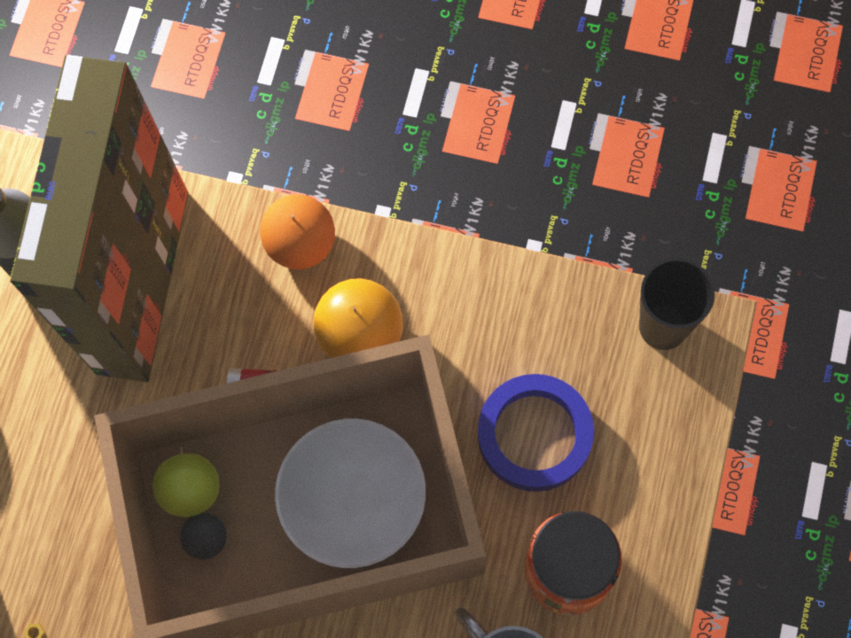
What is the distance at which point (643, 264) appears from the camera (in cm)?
217.4

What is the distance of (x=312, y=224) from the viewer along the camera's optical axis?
1419mm

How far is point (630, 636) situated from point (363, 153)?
1063 millimetres

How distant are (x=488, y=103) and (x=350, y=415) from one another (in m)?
0.94

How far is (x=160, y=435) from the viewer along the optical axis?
1.38 meters

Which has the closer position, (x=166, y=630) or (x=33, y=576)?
(x=166, y=630)

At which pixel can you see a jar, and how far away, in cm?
(573,563), 127.5 cm

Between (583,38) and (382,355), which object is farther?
(583,38)

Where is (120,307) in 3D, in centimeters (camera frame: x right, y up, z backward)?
(-26.5, 1.0, -130.8)

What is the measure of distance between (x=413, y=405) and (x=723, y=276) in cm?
87.2

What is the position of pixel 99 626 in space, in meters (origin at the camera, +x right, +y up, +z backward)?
(-0.297, -0.280, -1.377)

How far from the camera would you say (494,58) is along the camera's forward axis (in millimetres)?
2277

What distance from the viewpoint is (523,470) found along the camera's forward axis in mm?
1384

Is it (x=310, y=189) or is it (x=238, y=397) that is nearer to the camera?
(x=238, y=397)

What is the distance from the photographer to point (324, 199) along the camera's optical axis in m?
2.22

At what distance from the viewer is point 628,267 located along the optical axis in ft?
7.13

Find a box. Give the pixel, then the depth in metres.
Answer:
(102,221), 1.221 metres

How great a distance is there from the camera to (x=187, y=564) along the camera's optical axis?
54.65 inches

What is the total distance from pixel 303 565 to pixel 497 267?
342 millimetres
